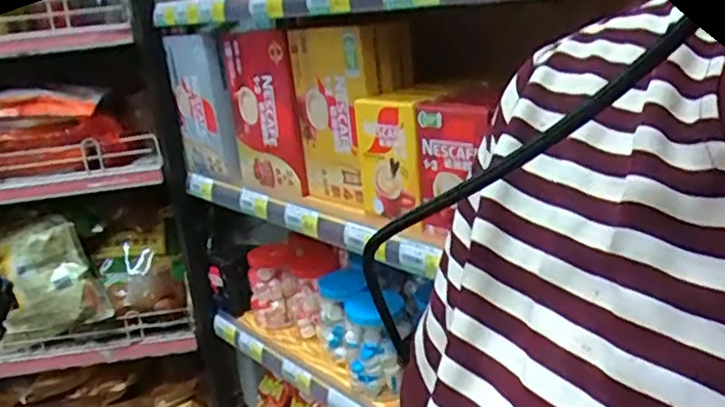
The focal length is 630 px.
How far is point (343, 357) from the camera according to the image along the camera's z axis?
102.5cm

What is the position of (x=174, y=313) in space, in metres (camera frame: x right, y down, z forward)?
(-0.422, 0.248, 1.410)

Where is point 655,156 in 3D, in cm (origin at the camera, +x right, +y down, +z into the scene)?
(9.1, -1.5, 19.5)

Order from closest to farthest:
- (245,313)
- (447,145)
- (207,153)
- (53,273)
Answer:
(447,145) < (207,153) < (245,313) < (53,273)

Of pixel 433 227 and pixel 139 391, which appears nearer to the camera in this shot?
pixel 433 227

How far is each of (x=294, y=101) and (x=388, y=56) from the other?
16.8cm

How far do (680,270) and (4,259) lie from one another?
1.466 m

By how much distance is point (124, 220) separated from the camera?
4.583ft

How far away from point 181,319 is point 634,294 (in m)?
1.346

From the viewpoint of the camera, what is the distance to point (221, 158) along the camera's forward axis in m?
1.098

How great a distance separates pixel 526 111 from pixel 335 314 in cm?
83.2

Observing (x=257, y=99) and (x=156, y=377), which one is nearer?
(x=257, y=99)

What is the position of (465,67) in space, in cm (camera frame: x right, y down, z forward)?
(13.3, -17.5, 80.8)

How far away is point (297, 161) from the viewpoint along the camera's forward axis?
0.941 meters

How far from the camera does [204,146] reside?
1.114m

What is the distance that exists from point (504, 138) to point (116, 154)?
1241mm

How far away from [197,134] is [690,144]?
101.4 centimetres

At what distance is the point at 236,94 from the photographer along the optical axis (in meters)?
1.014

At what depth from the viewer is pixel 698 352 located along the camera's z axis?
16.5 centimetres

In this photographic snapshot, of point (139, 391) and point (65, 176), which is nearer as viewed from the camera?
point (65, 176)

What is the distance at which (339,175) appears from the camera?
2.966 ft

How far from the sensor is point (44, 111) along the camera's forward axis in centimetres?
129.6

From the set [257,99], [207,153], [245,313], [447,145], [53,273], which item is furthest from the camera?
[53,273]
